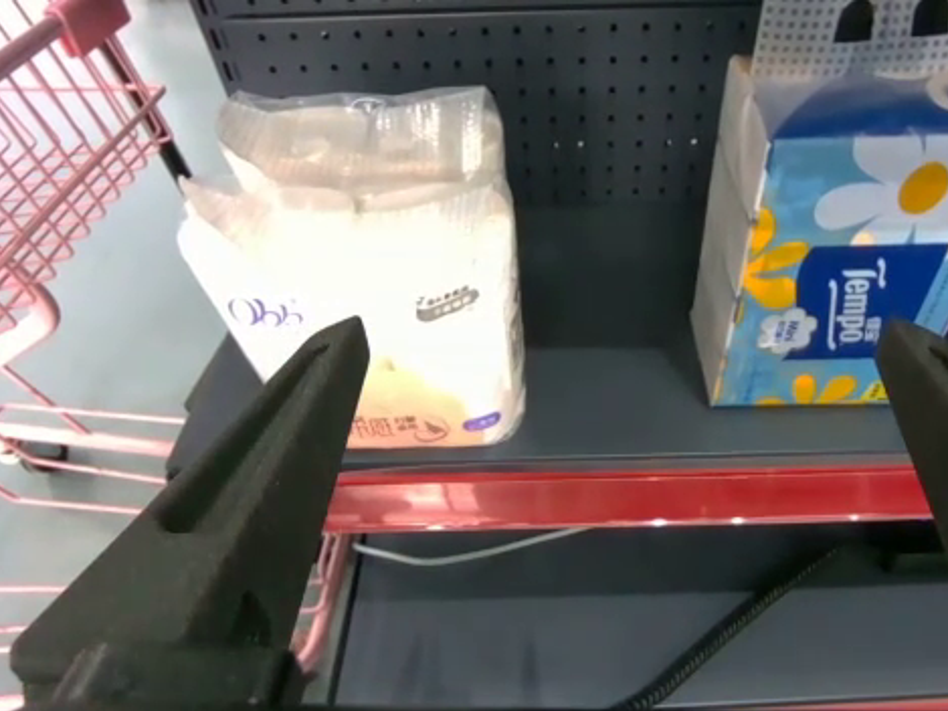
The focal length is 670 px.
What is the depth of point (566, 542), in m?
0.828
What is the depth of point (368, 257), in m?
0.325
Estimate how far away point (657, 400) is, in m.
0.452
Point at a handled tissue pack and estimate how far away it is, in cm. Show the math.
Position in the image: (356, 225)
Edge pixels: (197, 275), (515, 265)
Size in the image = √((515 − 197)² + (275 − 265)²) = 318 px
Physical size ≈ 15.7 cm
Depth = focal length × physical size ÷ size in the image = 670 × 15.7 ÷ 318 = 33.1 cm
